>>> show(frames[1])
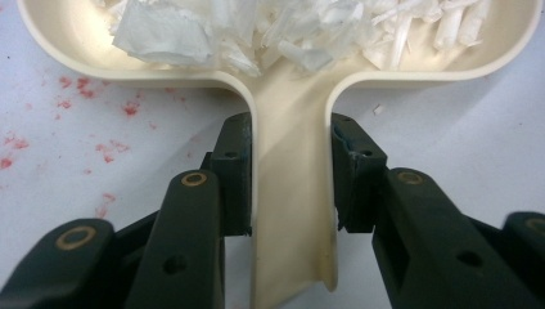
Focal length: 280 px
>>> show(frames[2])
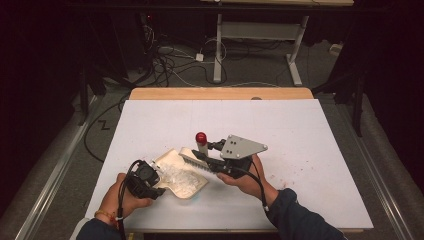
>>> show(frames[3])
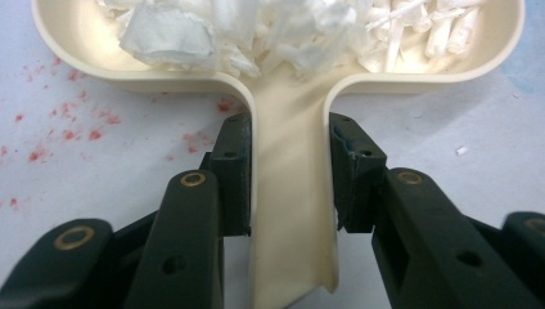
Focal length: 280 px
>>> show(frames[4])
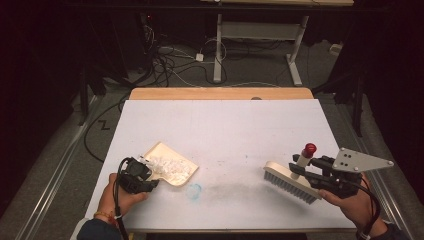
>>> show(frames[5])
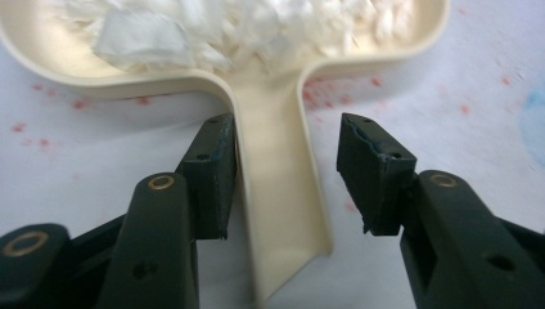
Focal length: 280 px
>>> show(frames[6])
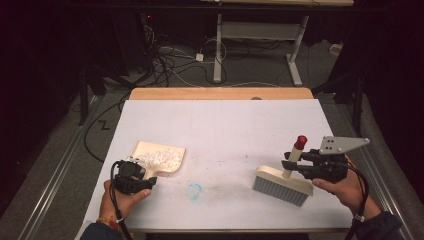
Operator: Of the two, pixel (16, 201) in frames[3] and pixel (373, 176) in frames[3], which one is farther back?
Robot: pixel (16, 201) in frames[3]
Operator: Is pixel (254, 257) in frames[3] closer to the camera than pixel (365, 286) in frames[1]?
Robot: Yes
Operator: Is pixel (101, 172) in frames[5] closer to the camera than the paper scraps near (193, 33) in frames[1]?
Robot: No
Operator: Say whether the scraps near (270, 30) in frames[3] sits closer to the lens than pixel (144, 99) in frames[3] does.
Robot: Yes
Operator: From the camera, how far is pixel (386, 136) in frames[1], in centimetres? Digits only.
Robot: 11.7
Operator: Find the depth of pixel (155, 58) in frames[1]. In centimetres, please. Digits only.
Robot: 8.3
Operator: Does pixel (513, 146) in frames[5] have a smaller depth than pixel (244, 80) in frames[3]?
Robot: No
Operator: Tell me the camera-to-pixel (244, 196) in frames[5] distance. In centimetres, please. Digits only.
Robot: 10.1
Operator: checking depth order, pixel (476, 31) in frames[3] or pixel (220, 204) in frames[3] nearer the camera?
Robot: pixel (220, 204) in frames[3]
